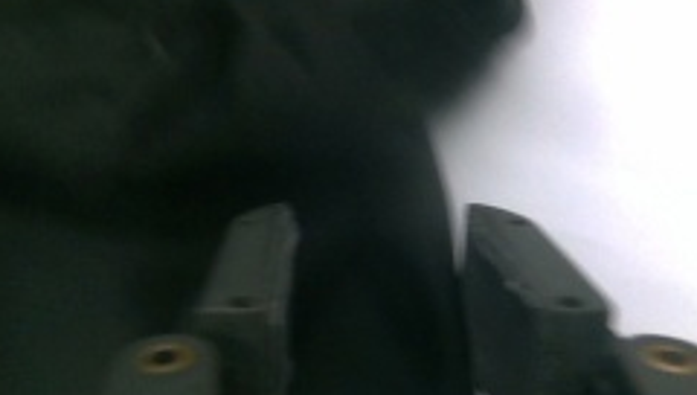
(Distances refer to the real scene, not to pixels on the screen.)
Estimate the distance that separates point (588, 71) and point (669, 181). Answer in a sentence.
As the crow flies, point (588, 71) to point (669, 181) is 3.6 cm.
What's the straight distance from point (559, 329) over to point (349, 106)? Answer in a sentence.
Point (559, 329) and point (349, 106) sit about 8.2 cm from each other.
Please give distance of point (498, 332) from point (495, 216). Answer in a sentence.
Going straight from point (498, 332) to point (495, 216) covers 2.1 cm.
